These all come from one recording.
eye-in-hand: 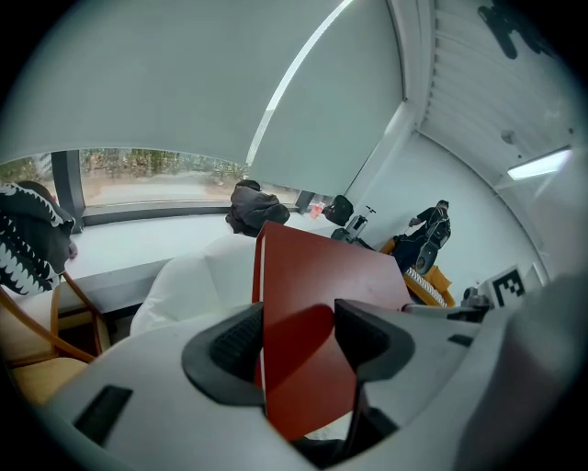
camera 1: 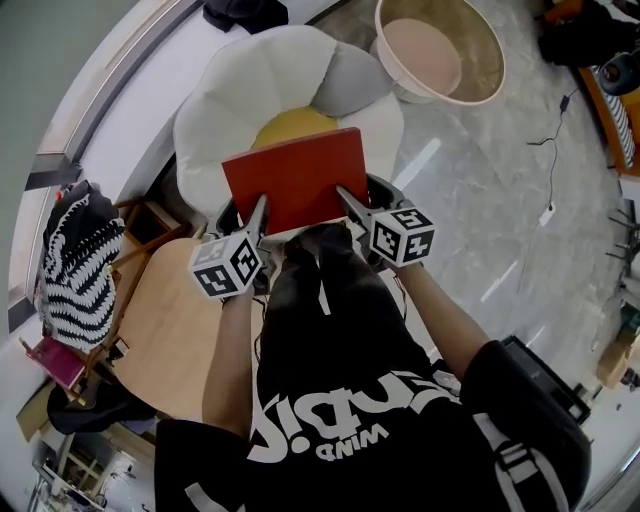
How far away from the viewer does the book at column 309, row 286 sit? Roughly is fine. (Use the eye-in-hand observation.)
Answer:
100 mm
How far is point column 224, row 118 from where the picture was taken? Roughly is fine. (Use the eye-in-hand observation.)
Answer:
425 mm
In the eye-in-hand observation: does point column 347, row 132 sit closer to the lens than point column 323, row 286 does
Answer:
no
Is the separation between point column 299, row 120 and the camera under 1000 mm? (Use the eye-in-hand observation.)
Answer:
yes
